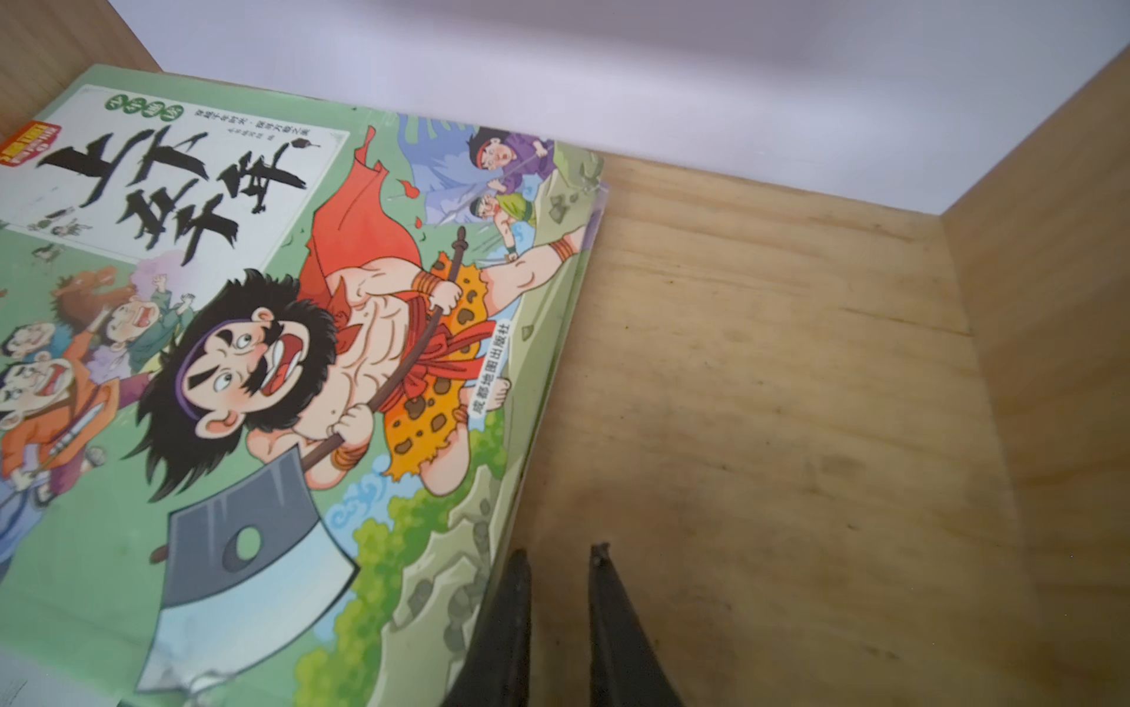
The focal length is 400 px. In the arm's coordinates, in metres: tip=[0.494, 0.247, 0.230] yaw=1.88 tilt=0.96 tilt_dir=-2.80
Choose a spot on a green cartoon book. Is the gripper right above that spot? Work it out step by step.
Green cartoon book: at (275, 367)
Going straight down, the gripper lands at: (558, 572)
Gap right in the picture: about -0.080 m
Gap up in the picture: about 0.046 m
Picture right, in the arm's axes = (cos(yaw), sin(yaw)) = (cos(1.88), sin(1.88)) = (-0.304, 0.953)
Picture up, in the arm's axes = (-sin(yaw), cos(yaw)) = (-0.953, -0.304)
Move = gap right * picture right + gap up * picture up = -0.080 * (-0.304, 0.953) + 0.046 * (-0.953, -0.304) = (-0.020, -0.090) m
New position = tip + move = (0.494, 0.247) + (-0.020, -0.090) = (0.474, 0.157) m
Length of the move = sqrt((-0.020)^2 + (-0.090)^2) = 0.092 m
Lined up (within 0.02 m)? 0.092 >= 0.02, so no
